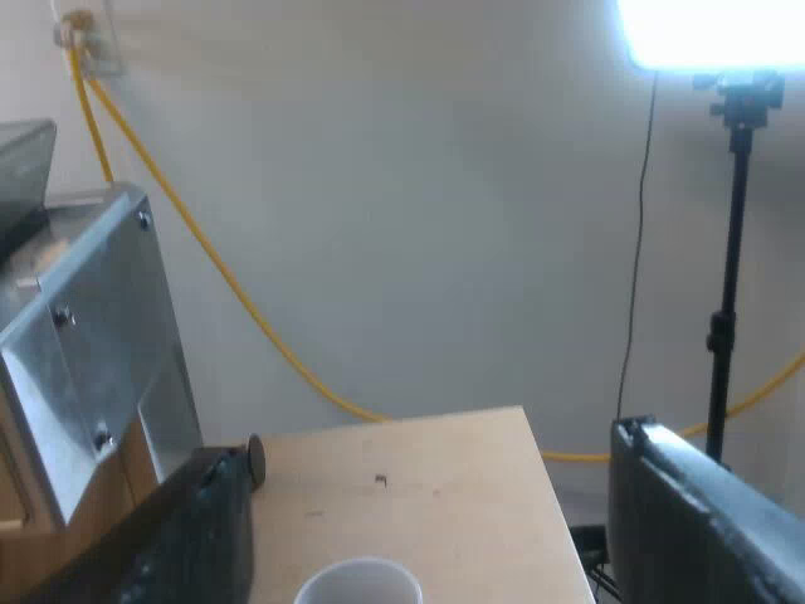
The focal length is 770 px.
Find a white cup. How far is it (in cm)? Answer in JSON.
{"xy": [357, 581], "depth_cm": 50.8}
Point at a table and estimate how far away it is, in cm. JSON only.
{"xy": [440, 466], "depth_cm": 75.5}
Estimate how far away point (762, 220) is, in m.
1.30
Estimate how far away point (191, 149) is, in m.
1.19
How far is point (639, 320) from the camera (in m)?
1.37
